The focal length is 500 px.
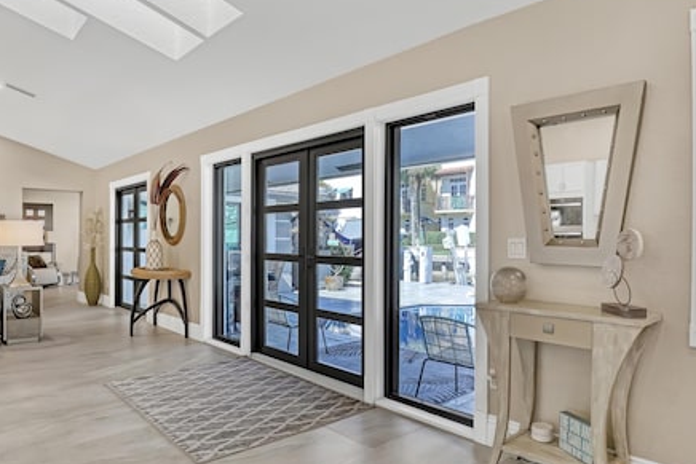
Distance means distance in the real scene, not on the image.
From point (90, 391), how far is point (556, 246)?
357cm

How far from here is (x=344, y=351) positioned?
4.16 meters

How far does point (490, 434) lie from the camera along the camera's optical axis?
2.81 meters

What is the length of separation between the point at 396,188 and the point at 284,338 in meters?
2.00

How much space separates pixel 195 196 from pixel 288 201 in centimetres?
182

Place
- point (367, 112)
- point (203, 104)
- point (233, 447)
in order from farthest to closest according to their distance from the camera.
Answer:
1. point (203, 104)
2. point (367, 112)
3. point (233, 447)

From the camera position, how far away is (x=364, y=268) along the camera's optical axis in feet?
12.1

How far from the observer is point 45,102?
6.73 meters

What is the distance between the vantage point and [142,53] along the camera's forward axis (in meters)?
4.68

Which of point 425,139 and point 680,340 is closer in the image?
point 680,340

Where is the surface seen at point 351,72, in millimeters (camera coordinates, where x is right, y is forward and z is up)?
(39, 3837, 1206)

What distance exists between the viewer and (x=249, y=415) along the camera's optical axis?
135 inches

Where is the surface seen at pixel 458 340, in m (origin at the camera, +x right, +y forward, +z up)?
(0.79, 3.51, -0.77)

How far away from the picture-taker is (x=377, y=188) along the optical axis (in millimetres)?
3604

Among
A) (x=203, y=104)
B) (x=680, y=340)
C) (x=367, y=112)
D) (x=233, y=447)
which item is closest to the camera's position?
(x=680, y=340)

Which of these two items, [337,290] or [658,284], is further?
[337,290]

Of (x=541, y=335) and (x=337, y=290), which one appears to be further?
(x=337, y=290)

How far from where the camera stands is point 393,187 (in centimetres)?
361

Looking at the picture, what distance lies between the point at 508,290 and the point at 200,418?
2.18 m

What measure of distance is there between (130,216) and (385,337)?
5.94 m

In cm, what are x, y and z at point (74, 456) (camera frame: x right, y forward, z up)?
(-148, 282, -123)

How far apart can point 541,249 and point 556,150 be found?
525 millimetres

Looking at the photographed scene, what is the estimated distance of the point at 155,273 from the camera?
5934 millimetres
